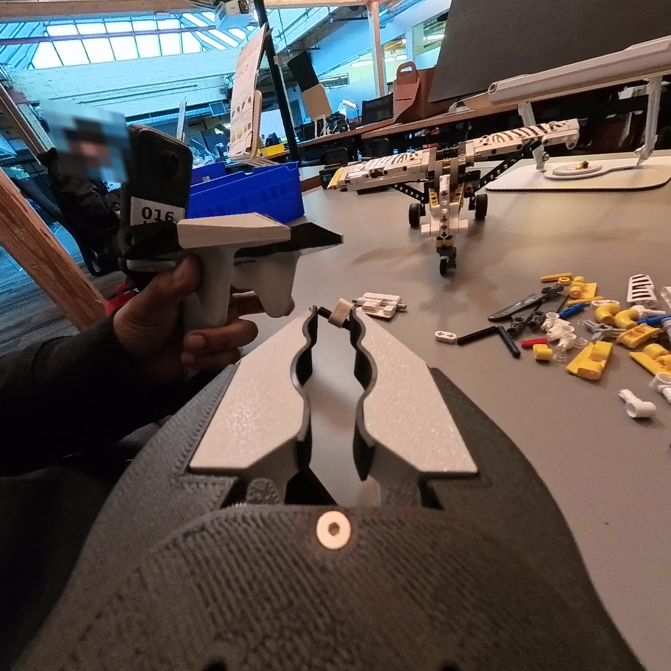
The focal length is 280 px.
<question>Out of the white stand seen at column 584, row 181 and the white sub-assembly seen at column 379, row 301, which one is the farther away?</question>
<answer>white stand</answer>
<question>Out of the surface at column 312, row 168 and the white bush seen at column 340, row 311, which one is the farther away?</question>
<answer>surface at column 312, row 168</answer>
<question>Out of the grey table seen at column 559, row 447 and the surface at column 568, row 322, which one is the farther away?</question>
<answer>surface at column 568, row 322</answer>
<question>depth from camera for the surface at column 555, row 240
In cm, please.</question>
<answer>30.0</answer>
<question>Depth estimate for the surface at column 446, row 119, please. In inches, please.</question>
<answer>65.8</answer>
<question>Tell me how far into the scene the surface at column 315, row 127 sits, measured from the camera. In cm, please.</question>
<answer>271.3</answer>
